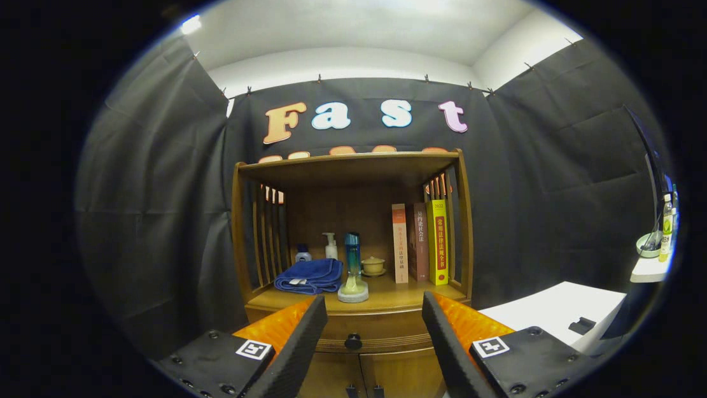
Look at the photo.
As far as I can tell, pixel <397, 176> is 65.9 centimetres from the camera.
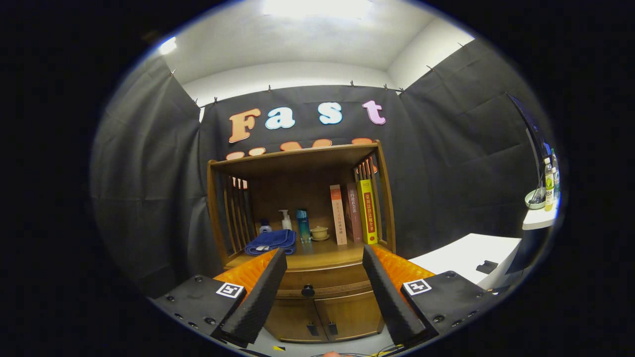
As far as I can tell, the counter @ <322, 254> is 53.7 centimetres from the camera.
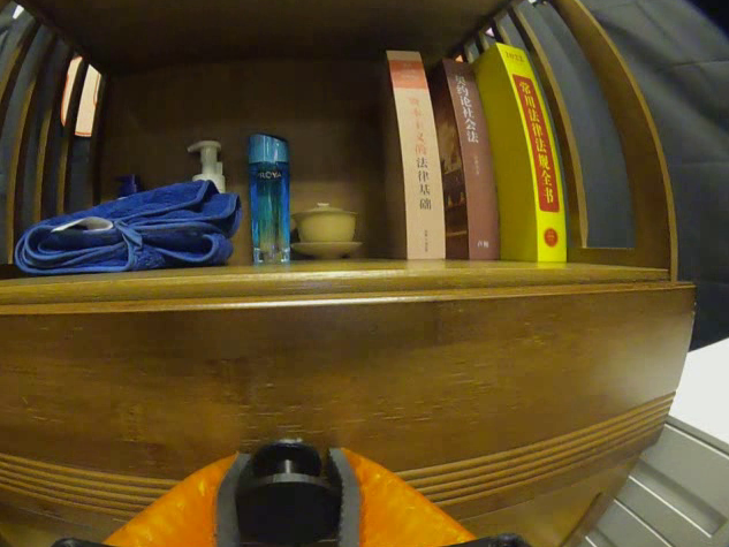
As far as I can tell, pixel <424, 457> is 16.2 centimetres from the camera.
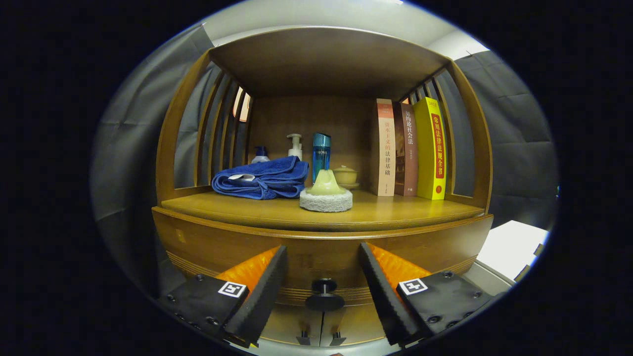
As far as I can tell, the drawer @ <321, 257> is 14.7 centimetres from the camera.
